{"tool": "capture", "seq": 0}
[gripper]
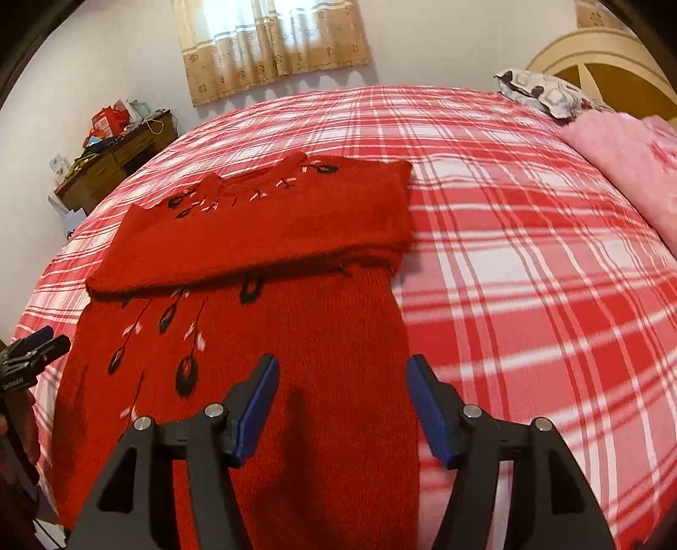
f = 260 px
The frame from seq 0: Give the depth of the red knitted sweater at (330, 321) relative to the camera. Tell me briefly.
Estimated at 15.5 cm.

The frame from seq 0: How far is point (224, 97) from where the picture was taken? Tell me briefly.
Roughly 161.4 cm from the viewpoint.

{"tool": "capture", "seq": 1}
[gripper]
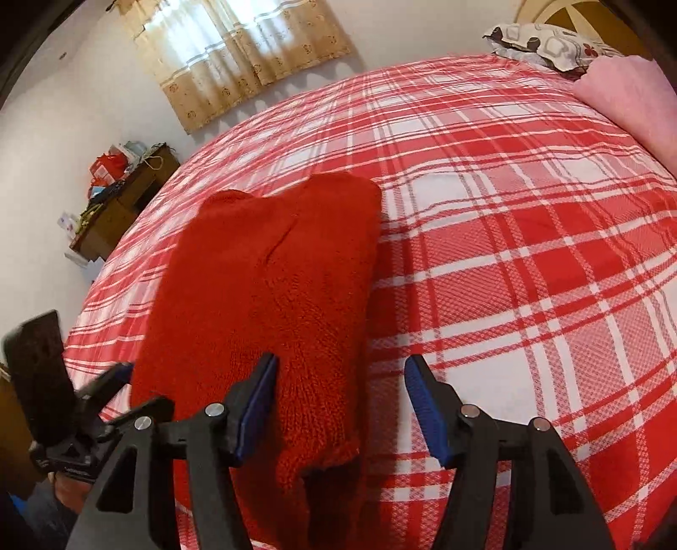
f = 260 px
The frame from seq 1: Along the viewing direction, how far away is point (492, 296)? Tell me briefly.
13.0 cm from the camera.

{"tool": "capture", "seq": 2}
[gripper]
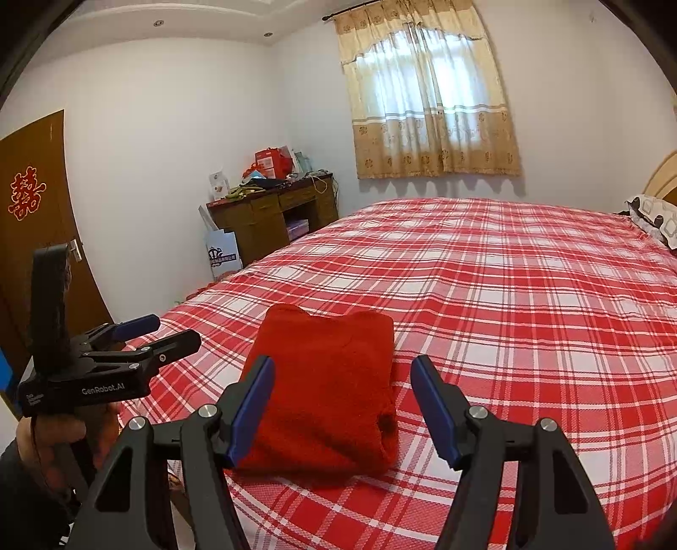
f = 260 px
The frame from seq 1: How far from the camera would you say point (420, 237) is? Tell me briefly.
17.7 cm from the camera.

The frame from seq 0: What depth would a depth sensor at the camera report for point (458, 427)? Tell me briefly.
The depth is 6.7 cm.

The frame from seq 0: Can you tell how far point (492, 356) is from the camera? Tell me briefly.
It's roughly 12.7 cm from the lens.

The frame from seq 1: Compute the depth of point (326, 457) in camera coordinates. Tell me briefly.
8.5 cm.

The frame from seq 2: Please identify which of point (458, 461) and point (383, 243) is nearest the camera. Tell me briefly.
Going with point (458, 461).

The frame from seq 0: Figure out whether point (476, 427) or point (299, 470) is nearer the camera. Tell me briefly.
Pretty sure it's point (476, 427).

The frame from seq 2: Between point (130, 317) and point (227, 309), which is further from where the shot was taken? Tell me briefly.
The farther one is point (130, 317).

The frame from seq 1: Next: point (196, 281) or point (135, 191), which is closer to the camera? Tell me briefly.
Point (196, 281) is nearer.

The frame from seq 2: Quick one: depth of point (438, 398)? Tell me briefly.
The camera is 9.0 cm from point (438, 398).

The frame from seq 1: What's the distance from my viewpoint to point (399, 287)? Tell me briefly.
It's about 16.0 cm away.

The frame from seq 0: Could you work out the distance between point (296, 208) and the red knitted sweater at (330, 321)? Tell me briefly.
They're about 12.4 cm apart.

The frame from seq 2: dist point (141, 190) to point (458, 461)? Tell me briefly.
Roughly 222.0 cm in a straight line.

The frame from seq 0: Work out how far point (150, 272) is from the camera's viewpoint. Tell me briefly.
I'd say 20.5 cm.

